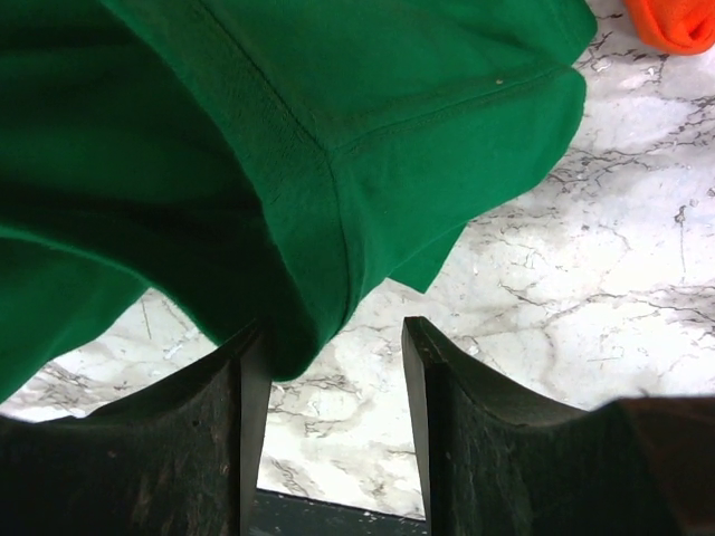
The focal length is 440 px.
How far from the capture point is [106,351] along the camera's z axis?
0.320 meters

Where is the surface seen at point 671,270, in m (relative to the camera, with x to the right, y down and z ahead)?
(0.169, 0.000, 0.236)

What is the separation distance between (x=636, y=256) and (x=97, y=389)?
378 millimetres

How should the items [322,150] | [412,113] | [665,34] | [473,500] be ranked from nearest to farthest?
1. [473,500]
2. [322,150]
3. [412,113]
4. [665,34]

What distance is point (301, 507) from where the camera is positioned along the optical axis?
345 mm

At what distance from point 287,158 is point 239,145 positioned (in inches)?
0.51

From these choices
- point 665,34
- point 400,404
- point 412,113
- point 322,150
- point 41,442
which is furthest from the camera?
point 400,404

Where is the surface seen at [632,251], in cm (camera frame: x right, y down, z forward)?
(14.8, -1.0, 23.6)

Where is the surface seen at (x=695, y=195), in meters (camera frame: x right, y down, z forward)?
(0.171, -0.038, 0.221)

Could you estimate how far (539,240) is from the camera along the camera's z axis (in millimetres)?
242

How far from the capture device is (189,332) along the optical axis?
30.1cm

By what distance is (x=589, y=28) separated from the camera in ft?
0.642

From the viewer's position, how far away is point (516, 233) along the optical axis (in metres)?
0.242

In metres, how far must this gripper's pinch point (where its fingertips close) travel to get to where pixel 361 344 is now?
0.137

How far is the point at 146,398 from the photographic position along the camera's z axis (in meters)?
0.080

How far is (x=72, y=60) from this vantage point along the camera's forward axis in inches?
6.24

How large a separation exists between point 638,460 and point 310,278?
107 millimetres

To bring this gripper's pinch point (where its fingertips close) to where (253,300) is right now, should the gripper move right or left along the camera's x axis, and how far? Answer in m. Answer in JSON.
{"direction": "left", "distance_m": 0.031}

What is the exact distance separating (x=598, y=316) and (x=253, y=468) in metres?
0.217

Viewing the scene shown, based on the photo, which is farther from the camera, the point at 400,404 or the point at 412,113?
the point at 400,404

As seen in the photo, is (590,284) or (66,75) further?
(590,284)

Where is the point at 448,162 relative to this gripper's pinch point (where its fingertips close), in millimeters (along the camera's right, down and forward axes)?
(38, -56, 6)

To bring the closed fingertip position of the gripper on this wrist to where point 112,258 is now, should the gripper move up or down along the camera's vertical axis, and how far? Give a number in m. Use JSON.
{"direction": "up", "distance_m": 0.022}

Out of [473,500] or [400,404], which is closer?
[473,500]

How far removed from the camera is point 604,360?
260 mm

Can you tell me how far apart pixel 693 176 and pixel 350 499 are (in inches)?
11.99

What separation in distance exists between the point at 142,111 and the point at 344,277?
0.359ft
